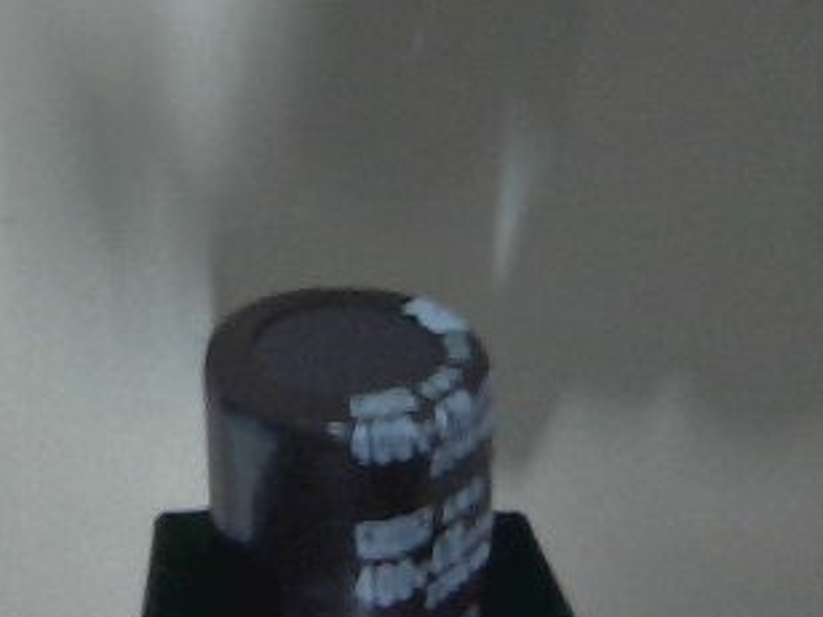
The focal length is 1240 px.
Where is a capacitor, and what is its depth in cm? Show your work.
Pixel: (346, 393)
Edges: (220, 535), (487, 535)
Apparent size = 487 - 220 = 267 px
Physical size ≈ 2.8 cm
Distance = focal length · physical size / apparent size = 1240 · 2.8 / 267 = 13.0 cm
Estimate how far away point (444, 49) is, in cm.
16.0
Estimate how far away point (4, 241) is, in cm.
18.1
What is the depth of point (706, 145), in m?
0.16
